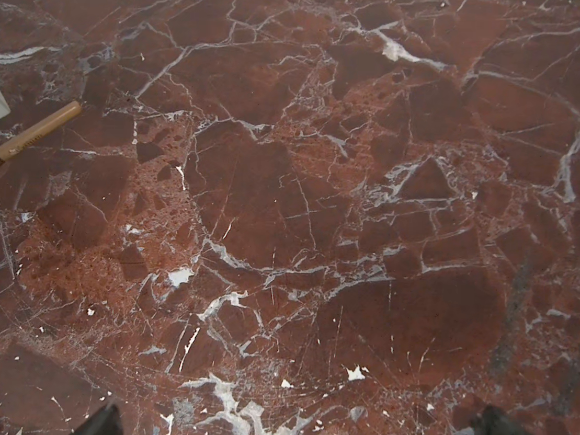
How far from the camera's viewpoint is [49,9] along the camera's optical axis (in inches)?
18.49

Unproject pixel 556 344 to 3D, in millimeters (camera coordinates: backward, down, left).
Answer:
(-240, 82, -184)

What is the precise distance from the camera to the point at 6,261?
32.5 cm

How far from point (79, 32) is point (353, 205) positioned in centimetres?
40.0

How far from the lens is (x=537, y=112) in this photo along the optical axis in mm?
313

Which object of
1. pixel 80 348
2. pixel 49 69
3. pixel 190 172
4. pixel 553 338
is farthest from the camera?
pixel 49 69

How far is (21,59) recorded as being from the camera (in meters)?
0.437

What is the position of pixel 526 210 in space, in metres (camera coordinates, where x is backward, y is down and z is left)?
(-0.280, -0.005, -0.190)

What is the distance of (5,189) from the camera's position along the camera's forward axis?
0.359 metres

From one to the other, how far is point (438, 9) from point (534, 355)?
32.8 centimetres

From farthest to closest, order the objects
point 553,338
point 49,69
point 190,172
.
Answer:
point 49,69 > point 190,172 > point 553,338

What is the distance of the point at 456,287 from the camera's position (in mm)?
263

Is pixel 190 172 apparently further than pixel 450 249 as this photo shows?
Yes

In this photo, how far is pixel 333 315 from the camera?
26.8 centimetres

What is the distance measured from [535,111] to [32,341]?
469 mm

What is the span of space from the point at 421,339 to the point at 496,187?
0.444ft

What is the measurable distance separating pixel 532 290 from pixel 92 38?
518 millimetres

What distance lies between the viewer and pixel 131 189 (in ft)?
1.111

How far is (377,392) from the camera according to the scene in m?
0.243

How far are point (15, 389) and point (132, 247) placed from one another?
0.432 feet

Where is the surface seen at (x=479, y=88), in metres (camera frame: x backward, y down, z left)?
(-0.331, -0.113, -0.179)

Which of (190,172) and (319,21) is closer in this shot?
(190,172)

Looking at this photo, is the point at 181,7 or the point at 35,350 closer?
the point at 35,350
